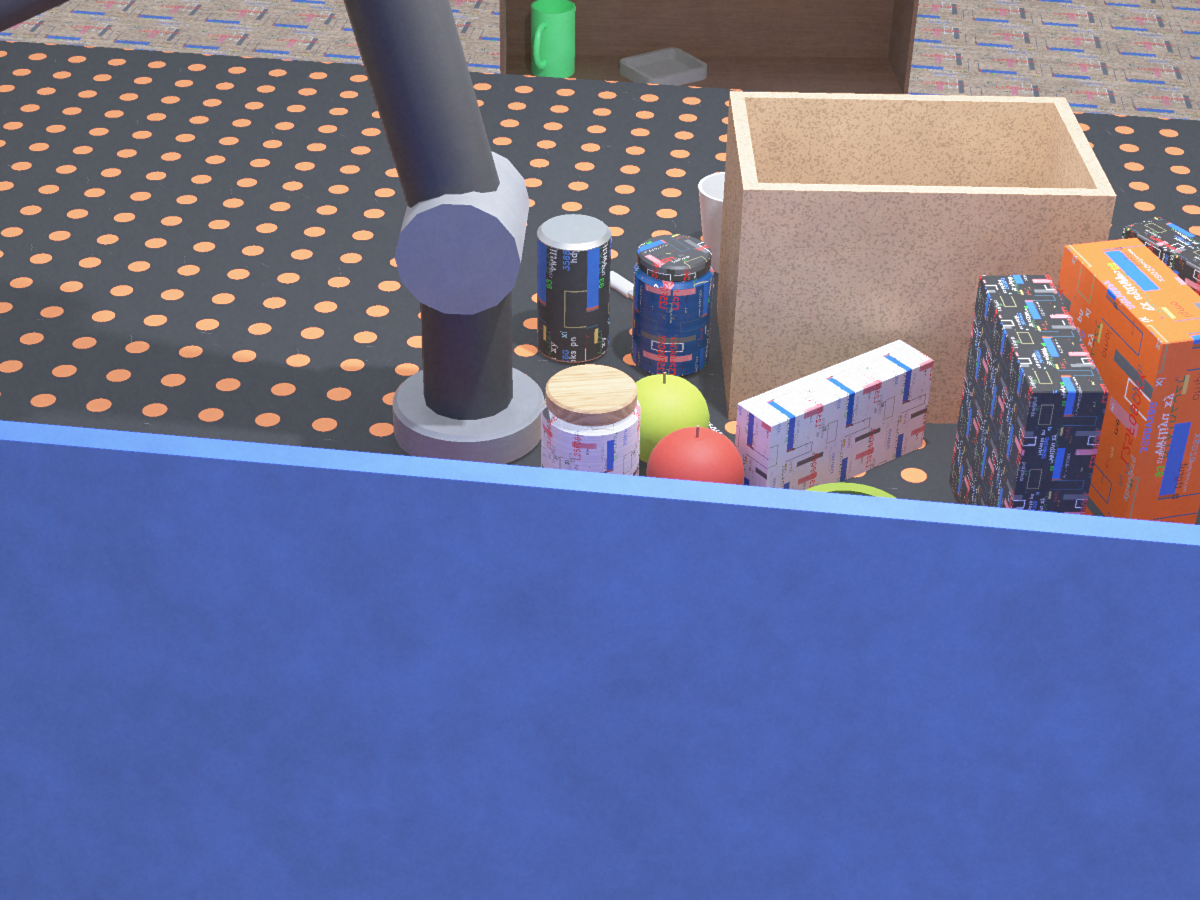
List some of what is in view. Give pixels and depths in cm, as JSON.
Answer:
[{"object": "box", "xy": [1140, 378], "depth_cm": 135.4}]

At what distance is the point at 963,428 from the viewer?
58.44 inches

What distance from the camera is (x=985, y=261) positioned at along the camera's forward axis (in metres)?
1.524

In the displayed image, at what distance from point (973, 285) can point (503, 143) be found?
2.354 ft

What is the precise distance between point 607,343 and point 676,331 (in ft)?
0.286

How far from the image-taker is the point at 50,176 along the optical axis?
1989mm

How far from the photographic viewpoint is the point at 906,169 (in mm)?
1683

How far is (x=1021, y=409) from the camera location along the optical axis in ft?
4.308

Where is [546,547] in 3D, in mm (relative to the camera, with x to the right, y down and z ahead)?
(-32, 58, 1105)

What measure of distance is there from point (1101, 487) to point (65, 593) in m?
0.773

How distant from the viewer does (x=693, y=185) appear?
199.9 centimetres

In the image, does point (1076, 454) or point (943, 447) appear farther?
point (943, 447)

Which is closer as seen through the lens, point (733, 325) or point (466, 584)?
point (466, 584)

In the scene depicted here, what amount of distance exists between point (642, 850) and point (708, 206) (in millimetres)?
756

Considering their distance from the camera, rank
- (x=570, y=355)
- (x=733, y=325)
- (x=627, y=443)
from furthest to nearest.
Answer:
(x=570, y=355), (x=733, y=325), (x=627, y=443)

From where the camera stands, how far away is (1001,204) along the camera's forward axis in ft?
4.905

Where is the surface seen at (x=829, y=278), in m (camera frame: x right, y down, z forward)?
(0.190, -0.142, 1.533)

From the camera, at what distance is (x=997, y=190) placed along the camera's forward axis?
4.904 ft
